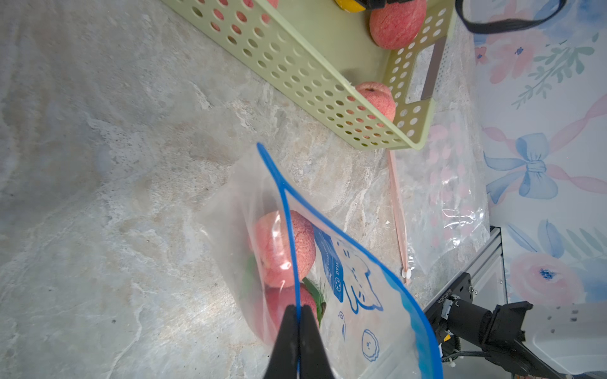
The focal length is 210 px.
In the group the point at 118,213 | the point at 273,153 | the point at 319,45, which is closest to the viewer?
the point at 118,213

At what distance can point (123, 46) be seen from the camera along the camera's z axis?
162mm

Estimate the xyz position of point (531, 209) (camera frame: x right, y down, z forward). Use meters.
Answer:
(0.549, 0.037, 0.501)

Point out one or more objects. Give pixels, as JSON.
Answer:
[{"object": "clear zip-top bag", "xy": [362, 296]}]

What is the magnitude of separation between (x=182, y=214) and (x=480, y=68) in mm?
687

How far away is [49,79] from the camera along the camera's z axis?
14.3 centimetres

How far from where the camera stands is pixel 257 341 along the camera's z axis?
0.23 m

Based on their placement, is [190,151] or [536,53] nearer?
[190,151]

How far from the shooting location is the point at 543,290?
525mm

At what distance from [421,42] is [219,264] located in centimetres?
35.1

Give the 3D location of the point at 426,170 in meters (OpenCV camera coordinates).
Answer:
(0.227, -0.037, 0.377)

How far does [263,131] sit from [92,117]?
5.22 inches

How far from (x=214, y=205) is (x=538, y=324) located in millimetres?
464

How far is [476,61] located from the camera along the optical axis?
1.658 feet

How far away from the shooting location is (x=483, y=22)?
0.48 meters

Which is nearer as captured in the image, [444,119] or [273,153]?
[273,153]

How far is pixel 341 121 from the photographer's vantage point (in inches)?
9.16

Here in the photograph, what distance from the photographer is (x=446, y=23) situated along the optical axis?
0.26m
